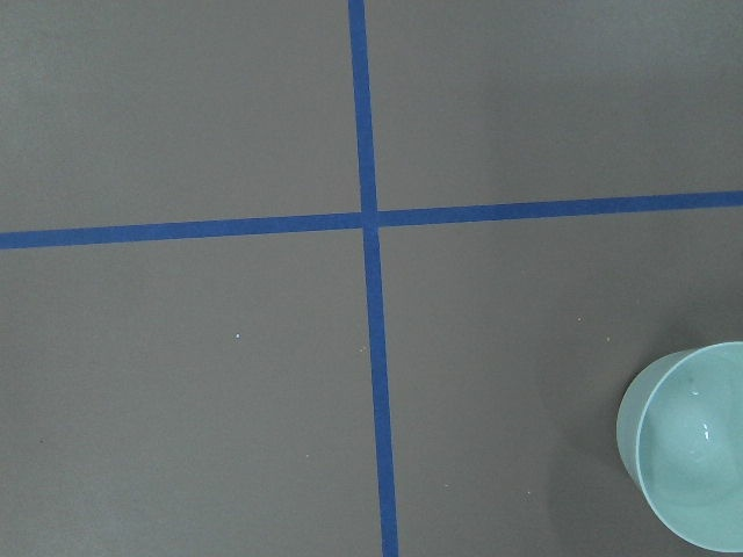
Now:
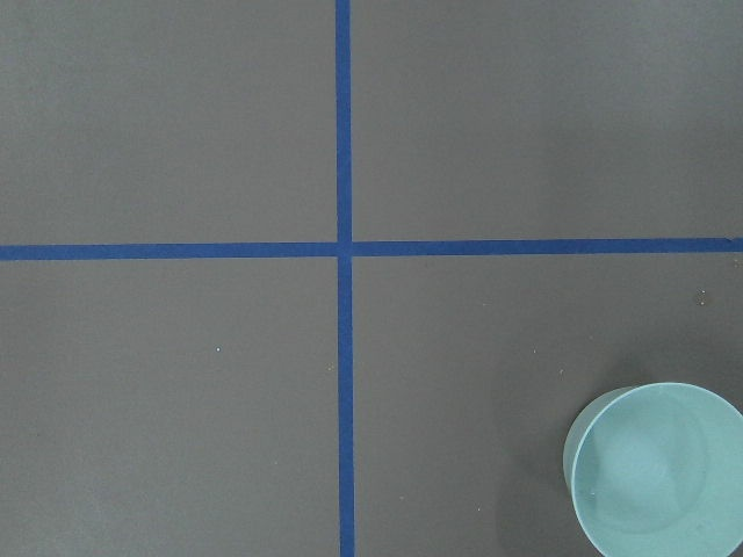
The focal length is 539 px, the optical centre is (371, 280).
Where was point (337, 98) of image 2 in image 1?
[353, 54]
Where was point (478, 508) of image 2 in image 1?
[528, 492]
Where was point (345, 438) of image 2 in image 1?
[381, 424]
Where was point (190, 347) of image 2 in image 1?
[206, 335]
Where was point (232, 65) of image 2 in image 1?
[236, 23]
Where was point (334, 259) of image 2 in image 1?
[360, 231]
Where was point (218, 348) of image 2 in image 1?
[237, 335]
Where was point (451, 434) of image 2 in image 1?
[495, 414]
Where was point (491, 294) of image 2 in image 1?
[530, 260]
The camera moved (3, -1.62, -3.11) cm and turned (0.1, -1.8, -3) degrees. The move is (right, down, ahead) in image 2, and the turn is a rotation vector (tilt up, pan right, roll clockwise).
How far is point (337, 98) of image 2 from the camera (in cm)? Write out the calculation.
Match in image 1: (353, 54)
Lens distortion: small
With the camera's turn undone = (353, 54) rotated by (-0.1, 1.8, 3) degrees = (382, 55)
Parallax in x = 382 − 337 = 45 px
Pixels from centre = 382 − 371 = 11 px
Depth = (focal length × move right − pixels from centre × move ahead) ÷ parallax = (539 × 3 − 11 × (-3.11)) ÷ 45 = (1617 − (-34.21)) ÷ 45 = 1651.21 ÷ 45 = 36.7 cm
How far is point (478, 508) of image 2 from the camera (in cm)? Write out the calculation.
Match in image 1: (528, 492)
Lens distortion: small
With the camera's turn undone = (528, 492) rotated by (-0.1, 1.8, 3) degrees = (535, 504)
Parallax in x = 535 − 478 = 57 px
Pixels from centre = 535 − 371 = 164 px
Depth = (focal length × move right − pixels from centre × move ahead) ÷ parallax = (539 × 3 − 164 × (-3.11)) ÷ 57 = (1617 − (-510.04)) ÷ 57 = 2127.04 ÷ 57 = 37.3 cm
